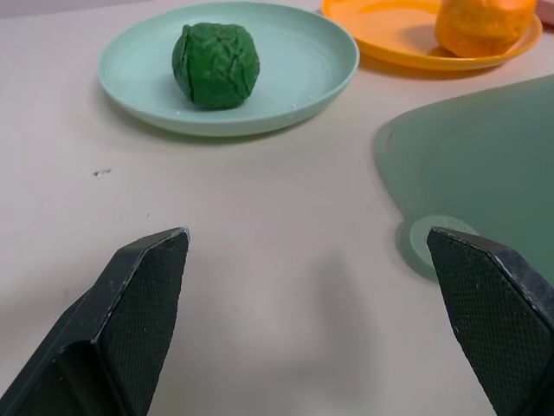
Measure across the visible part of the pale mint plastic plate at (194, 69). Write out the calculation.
True size ≈ 18.6 cm
Edge pixels: (98, 69), (355, 69)
Apparent size = 355 - 98 = 257 px
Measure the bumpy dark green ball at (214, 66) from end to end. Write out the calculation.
True size ≈ 5.8 cm
Edge pixels: (172, 66), (259, 66)
Apparent size = 259 - 172 = 87 px
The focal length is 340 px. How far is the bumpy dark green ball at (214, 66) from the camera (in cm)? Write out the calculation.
Depth = focal length × true size / apparent size = 340 × 5.8 / 87 = 22.7 cm
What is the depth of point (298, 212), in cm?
18.3
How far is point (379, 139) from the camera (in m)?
0.222
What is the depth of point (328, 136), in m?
0.227
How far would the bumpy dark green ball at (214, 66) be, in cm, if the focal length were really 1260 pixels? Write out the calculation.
Depth = focal length × true size / apparent size = 1260 × 5.8 / 87 = 84.0 cm
